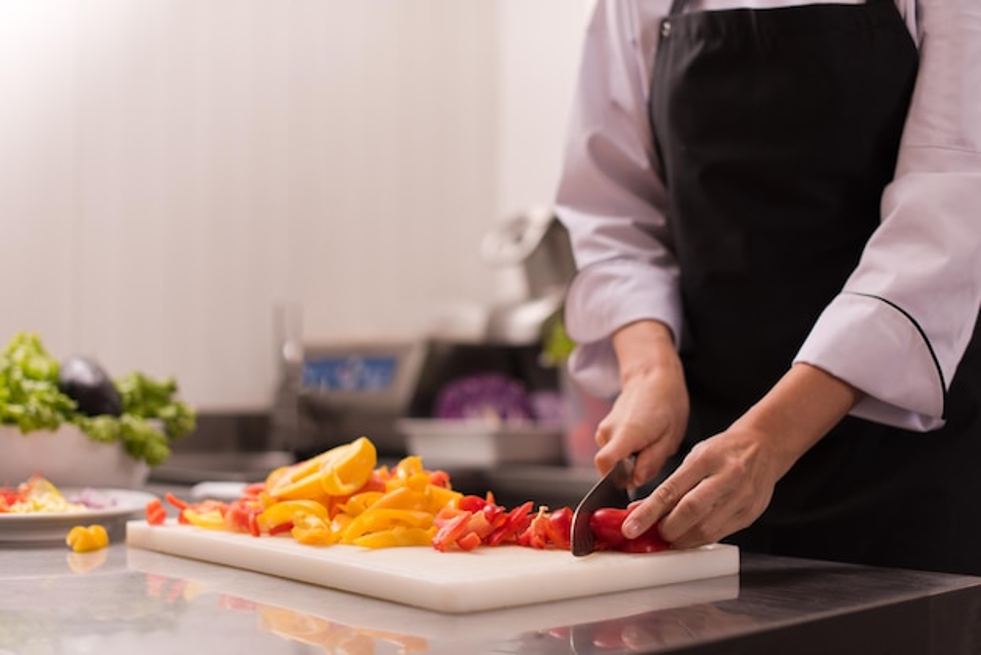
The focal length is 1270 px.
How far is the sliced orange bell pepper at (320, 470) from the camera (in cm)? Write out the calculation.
Endpoints: (265, 493), (376, 451)
Physical span ≈ 9.6 cm
Span in pixels = √((376 − 265)² + (493 − 451)²) = 119 px
Depth = focal length × physical span / span in pixels = 1270 × 9.6 / 119 = 102.5 cm
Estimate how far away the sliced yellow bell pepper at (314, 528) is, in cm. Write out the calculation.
Endpoints: (292, 527), (337, 538)
Physical span ≈ 3.6 cm
Span in pixels = √((337 − 292)² + (538 − 527)²) = 46 px
Depth = focal length × physical span / span in pixels = 1270 × 3.6 / 46 = 99.4 cm
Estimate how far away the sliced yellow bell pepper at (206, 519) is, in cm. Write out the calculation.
Endpoints: (182, 518), (225, 520)
Physical span ≈ 3.7 cm
Span in pixels = √((225 − 182)² + (520 − 518)²) = 43 px
Depth = focal length × physical span / span in pixels = 1270 × 3.7 / 43 = 109.3 cm
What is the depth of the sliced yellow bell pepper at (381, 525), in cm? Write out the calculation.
Endpoints: (341, 533), (432, 533)
Physical span ≈ 6.9 cm
Span in pixels = 432 − 341 = 91 px
Depth = focal length × physical span / span in pixels = 1270 × 6.9 / 91 = 96.3 cm
